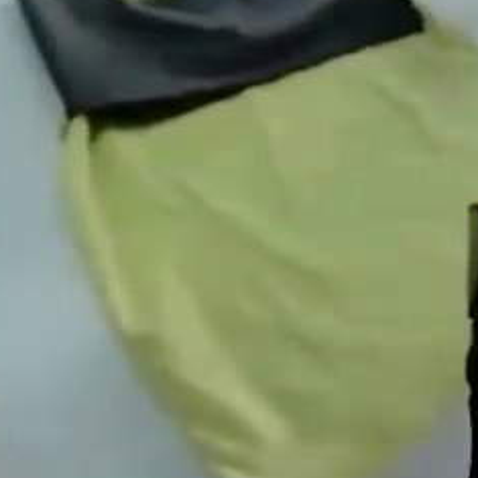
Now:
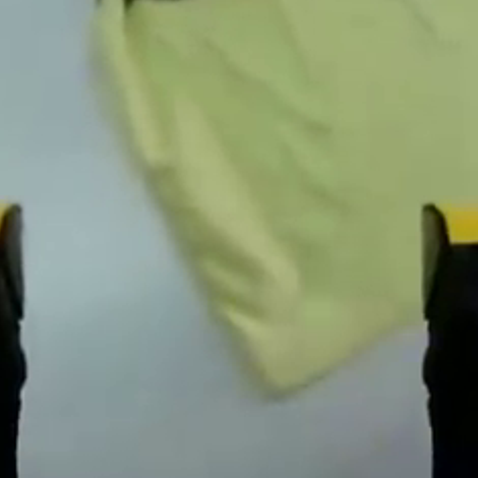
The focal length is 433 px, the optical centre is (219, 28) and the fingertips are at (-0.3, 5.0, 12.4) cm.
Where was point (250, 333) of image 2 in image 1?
out of view
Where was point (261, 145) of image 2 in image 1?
[245, 297]
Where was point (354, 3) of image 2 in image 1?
[341, 109]
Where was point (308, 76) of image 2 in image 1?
[294, 210]
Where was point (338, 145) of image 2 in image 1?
[330, 288]
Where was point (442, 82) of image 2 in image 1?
[438, 196]
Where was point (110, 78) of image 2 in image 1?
[79, 231]
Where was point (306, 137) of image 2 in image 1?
[294, 284]
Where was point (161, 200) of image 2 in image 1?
[142, 367]
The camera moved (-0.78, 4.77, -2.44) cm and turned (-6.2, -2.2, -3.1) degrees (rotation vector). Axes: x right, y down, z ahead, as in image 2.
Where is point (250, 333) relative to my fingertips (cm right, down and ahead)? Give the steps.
Match in image 1: out of view, so can't triangulate
Depth: about 13.4 cm
Right of the camera: about 1.2 cm
Down from the camera: about 11.6 cm
From the fingertips = (right, down, depth) - fingertips = (1.2, 11.6, 13.4) - (-0.3, 5.0, 12.4) = (1.5, 6.6, 1.0) cm
Between the fingers? no
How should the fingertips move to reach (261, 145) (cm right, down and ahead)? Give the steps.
Match in image 1: (245, 297)
Lens distortion: too large to triangulate
Depth: about 20.0 cm
Right of the camera: about 2.0 cm
Down from the camera: about 5.6 cm
From the fingertips = (right, down, depth) - fingertips = (2.0, 5.6, 20.0) - (-0.3, 5.0, 12.4) = (2.3, 0.6, 7.6) cm
Between the fingers? no
